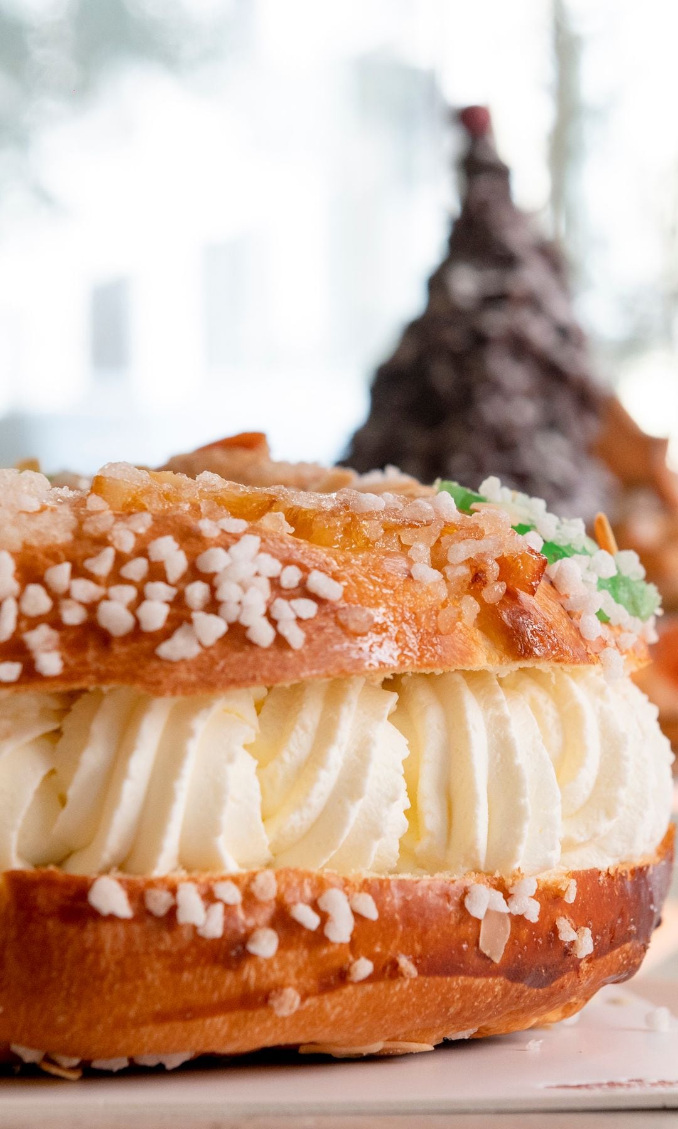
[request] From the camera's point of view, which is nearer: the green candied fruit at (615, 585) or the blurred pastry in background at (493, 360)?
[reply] The green candied fruit.
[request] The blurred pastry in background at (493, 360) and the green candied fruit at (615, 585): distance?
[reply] 10.6 in.
